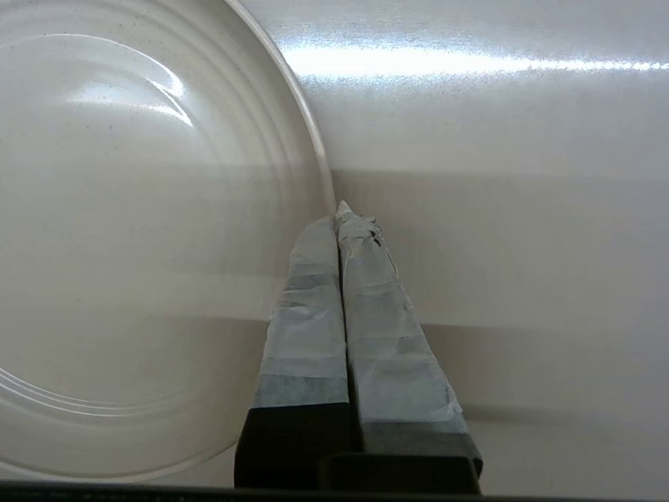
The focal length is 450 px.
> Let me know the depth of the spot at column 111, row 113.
15.4 centimetres
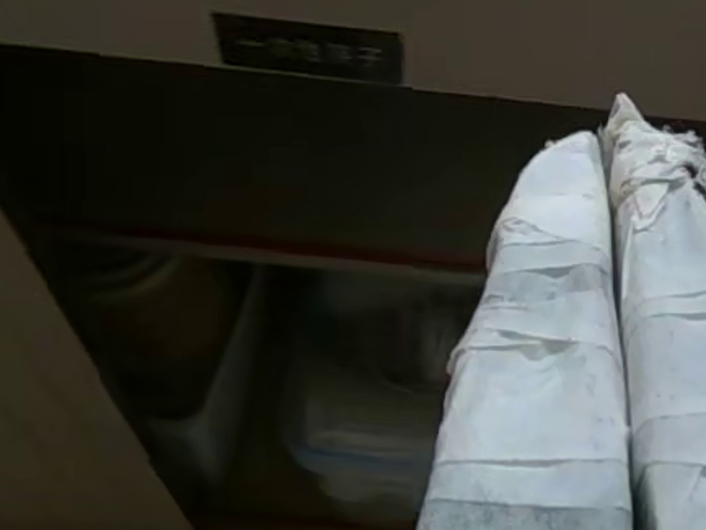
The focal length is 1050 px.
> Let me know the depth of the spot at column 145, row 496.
88.4 centimetres
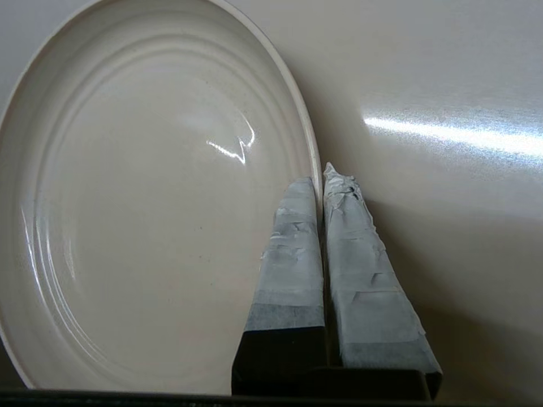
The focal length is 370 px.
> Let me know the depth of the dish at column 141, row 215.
21.5 centimetres
